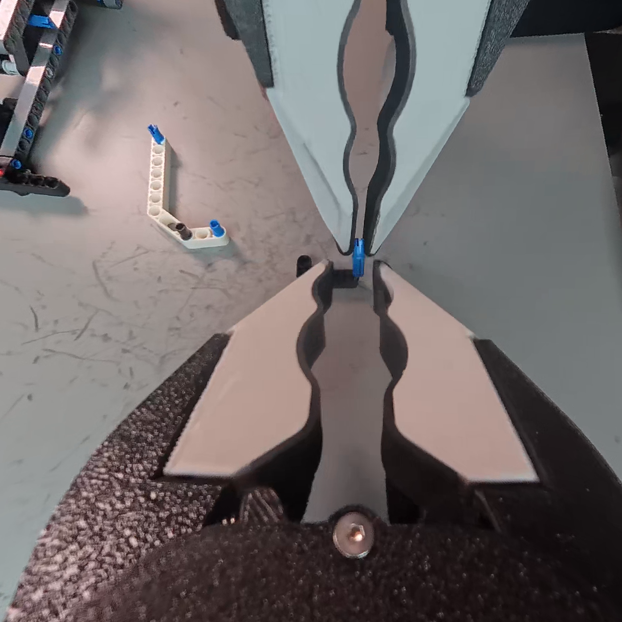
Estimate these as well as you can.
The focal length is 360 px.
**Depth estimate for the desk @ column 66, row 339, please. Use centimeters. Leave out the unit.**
18.6

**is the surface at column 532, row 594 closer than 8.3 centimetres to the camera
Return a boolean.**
true

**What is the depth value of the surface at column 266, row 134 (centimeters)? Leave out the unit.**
22.0

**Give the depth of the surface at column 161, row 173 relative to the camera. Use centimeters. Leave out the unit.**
20.7

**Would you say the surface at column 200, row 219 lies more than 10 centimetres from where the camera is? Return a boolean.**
true

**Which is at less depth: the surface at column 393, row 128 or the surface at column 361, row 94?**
surface at column 393, row 128

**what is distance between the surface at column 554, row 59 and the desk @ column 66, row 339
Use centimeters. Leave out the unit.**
34.3

